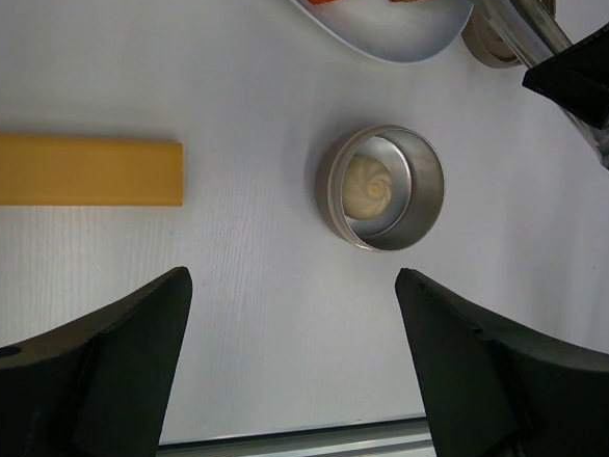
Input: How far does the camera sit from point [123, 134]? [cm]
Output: 32.0 cm
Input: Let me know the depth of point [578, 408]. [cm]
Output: 5.5 cm
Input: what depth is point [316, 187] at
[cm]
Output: 38.2 cm
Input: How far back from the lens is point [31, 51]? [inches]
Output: 11.4 in
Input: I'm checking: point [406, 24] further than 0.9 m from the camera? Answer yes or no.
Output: no
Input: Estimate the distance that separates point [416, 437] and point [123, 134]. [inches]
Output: 18.1 in
